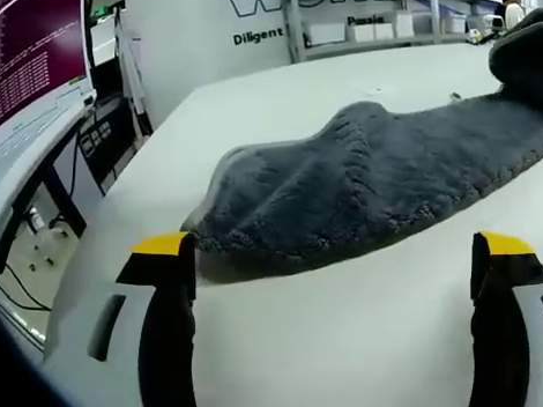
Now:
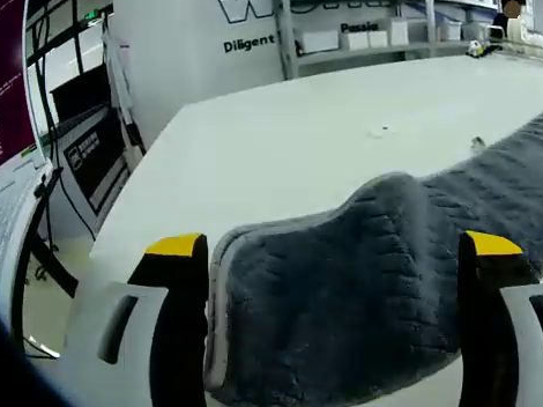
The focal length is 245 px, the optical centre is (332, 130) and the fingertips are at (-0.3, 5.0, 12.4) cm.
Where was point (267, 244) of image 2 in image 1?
[261, 154]
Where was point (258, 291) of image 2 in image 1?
[247, 179]
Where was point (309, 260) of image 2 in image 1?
[291, 161]
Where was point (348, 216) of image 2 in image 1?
[327, 132]
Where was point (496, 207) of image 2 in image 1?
[458, 135]
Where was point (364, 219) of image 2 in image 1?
[338, 129]
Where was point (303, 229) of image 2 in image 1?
[292, 144]
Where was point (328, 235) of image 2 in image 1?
[311, 147]
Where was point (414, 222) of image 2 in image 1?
[378, 134]
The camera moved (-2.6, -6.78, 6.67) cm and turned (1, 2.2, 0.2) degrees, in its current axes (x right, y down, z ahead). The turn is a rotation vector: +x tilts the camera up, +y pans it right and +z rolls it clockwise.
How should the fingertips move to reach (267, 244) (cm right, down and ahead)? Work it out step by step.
In image 1: (261, 154)
Lens distortion: too large to triangulate
Depth ≈ 18.8 cm
Right of the camera ≈ -5.6 cm
Down from the camera ≈ 9.7 cm
Offset = (right, down, depth) - fingertips = (-5.6, 9.7, 18.8) - (-0.3, 5.0, 12.4) = (-5.3, 4.7, 6.4) cm
Would closing now pinch that exact spot? no
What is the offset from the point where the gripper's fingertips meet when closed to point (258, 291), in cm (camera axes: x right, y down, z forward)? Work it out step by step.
In image 1: (247, 179)
Lens distortion: too large to triangulate
Depth ≈ 14.1 cm
Right of the camera ≈ -5.3 cm
Down from the camera ≈ 11.5 cm
Offset = (right, down, depth) - fingertips = (-5.3, 11.5, 14.1) - (-0.3, 5.0, 12.4) = (-5.0, 6.5, 1.7) cm
Would closing now pinch that exact spot? no
